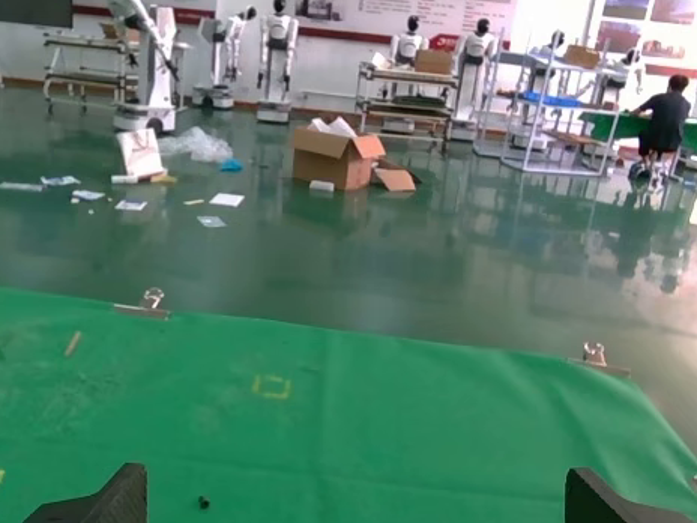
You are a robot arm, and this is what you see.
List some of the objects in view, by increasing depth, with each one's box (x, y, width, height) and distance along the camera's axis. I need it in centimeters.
brown cardboard piece: [293, 128, 92, 63], 414.3 cm
brown cardboard piece: [376, 159, 45, 33], 456.1 cm
clear plastic bag: [159, 126, 74, 36], 483.7 cm
brown cardboard piece: [563, 45, 38, 24], 566.3 cm
metal utility cart: [44, 35, 93, 79], 586.3 cm
brown cardboard piece: [415, 50, 39, 25], 631.7 cm
metal utility cart: [500, 51, 119, 126], 638.5 cm
metal utility cart: [356, 62, 102, 90], 640.1 cm
white humanoid robot: [451, 18, 46, 123], 640.5 cm
white humanoid robot: [391, 15, 36, 53], 642.1 cm
white humanoid robot: [194, 6, 63, 104], 701.0 cm

